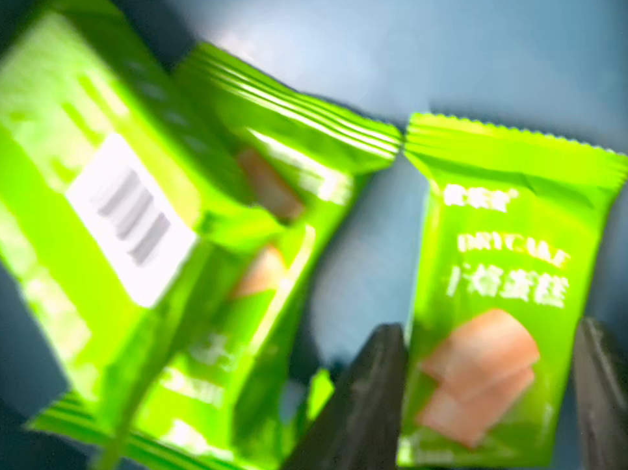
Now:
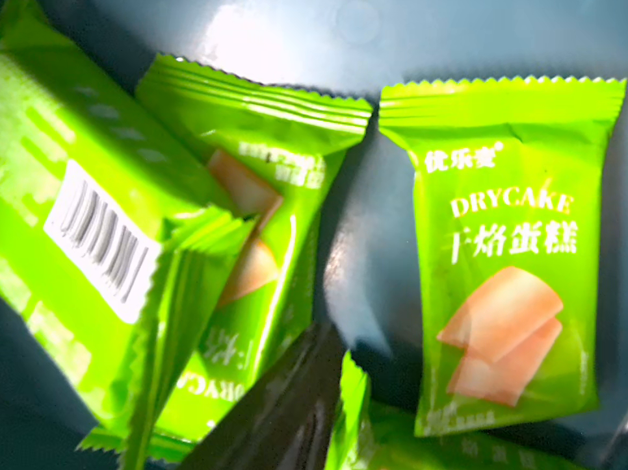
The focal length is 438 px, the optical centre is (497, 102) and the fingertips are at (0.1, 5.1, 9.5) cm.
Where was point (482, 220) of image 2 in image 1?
[482, 259]
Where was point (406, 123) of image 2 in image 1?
[432, 152]
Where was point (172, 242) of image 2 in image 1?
[209, 235]
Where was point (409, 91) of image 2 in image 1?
[438, 122]
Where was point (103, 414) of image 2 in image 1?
[88, 395]
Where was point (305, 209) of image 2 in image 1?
[324, 222]
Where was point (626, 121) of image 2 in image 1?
[624, 194]
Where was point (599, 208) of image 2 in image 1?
[591, 270]
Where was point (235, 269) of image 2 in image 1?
[246, 268]
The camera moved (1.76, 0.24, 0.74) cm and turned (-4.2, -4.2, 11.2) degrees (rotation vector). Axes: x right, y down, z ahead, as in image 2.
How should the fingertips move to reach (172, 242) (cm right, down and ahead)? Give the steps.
Same point in image 1: (209, 235)
Lens distortion: small
Corrected for the turn = (209, 235) rotated by (4.2, 4.2, -11.2) degrees = (284, 243)
Shift in x = 284 - 172 = 112 px
Pixels from centre = 284 - 497 = -213 px
Depth = (focal length * move right - pixels from centre * move ahead) / shift = (438 * 1.76 - (-213) * 0.74) / 112 = (770.88 - (-157.62)) / 112 = 928.5 / 112 = 8.3 cm
Right of the camera ≈ -6.1 cm
Down from the camera ≈ 2.5 cm
Offset = (right, down, depth) - fingertips = (-6.1, 2.5, 8.3) - (0.1, 5.1, 9.5) = (-6.2, -2.6, -1.2) cm
Would the fingertips close on that exact spot? no
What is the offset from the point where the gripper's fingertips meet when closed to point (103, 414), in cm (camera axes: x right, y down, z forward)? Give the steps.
Same point in image 1: (88, 395)
Lens distortion: small
Corrected for the turn = (88, 395) rotated by (4.2, 4.2, -11.2) degrees = (215, 398)
Shift in x = 215 - 103 = 112 px
Pixels from centre = 215 - 497 = -282 px
Depth = (focal length * move right - pixels from centre * move ahead) / shift = (438 * 1.76 - (-282) * 0.74) / 112 = (770.88 - (-208.68)) / 112 = 979.56 / 112 = 8.7 cm
Right of the camera ≈ -7.9 cm
Down from the camera ≈ 5.8 cm
Offset = (right, down, depth) - fingertips = (-7.9, 5.8, 8.7) - (0.1, 5.1, 9.5) = (-8.0, 0.7, -0.8) cm
Would the fingertips close on that exact spot? no
